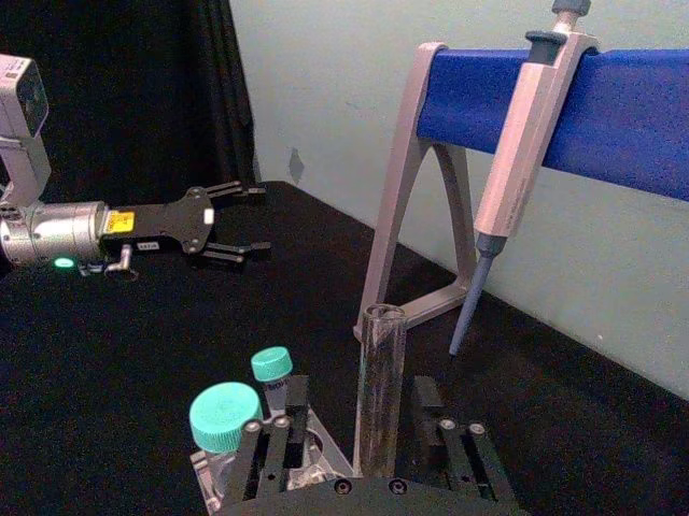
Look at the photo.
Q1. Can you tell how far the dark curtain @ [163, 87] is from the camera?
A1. 89.1 centimeters

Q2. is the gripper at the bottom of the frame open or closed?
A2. It's open, with its fingers apart on either side of the clear tube.

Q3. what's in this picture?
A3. A wrist camera view of a lab-style setup on a black surface, with a clear tube between the gripper's fingers, teal-capped containers, a pipette hanging on a stand and another robot arm at the left.

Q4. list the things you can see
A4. A pipette on a grey and blue stand, a clear tube, two teal-capped containers in a rack, a second robot arm with a gripper, a black curtain and the near gripper's fingers.

